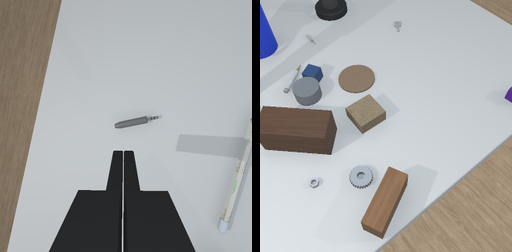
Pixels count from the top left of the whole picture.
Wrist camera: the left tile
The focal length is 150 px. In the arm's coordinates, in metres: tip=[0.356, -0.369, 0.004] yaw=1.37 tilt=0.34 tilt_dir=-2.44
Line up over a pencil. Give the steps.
Pencil: pixel (239, 172)
Where the gripper would land: (137, 149)
Error right in the picture ≈ 0.108 m
Error up in the picture ≈ -0.018 m
Picture right, in the arm's axes = (cos(yaw), sin(yaw)) = (cos(1.37), sin(1.37)) = (0.199, 0.980)
Picture up, in the arm's axes = (-sin(yaw), cos(yaw)) = (-0.980, 0.199)
Move = error right × picture right + error up × picture up = 0.108 × (0.199, 0.980) + (-0.018) × (-0.980, 0.199) = (0.039, 0.102) m
Target = tip + move = (0.356, -0.369) + (0.039, 0.102) = (0.395, -0.267) m
Distance to move = √(0.039² + 0.102²) = 0.109 m
Lined up already (within 0.02 m)? 0.109 ≥ 0.02, so no
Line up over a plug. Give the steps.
Plug: pixel (134, 121)
Where the gripper would land: (137, 149)
Error right in the picture ≈ -0.002 m
Error up in the picture ≈ 0.034 m
Picture right, in the arm's axes = (cos(yaw), sin(yaw)) = (cos(1.37), sin(1.37)) = (0.199, 0.980)
Picture up, in the arm's axes = (-sin(yaw), cos(yaw)) = (-0.980, 0.199)
Move = error right × picture right + error up × picture up = -0.002 × (0.199, 0.980) + 0.034 × (-0.980, 0.199) = (-0.034, 0.005) m
Target = tip + move = (0.356, -0.369) + (-0.034, 0.005) = (0.322, -0.364) m
Distance to move = √((-0.034)² + 0.005²) = 0.034 m
Lined up already (within 0.02 m)? 0.034 ≥ 0.02, so no
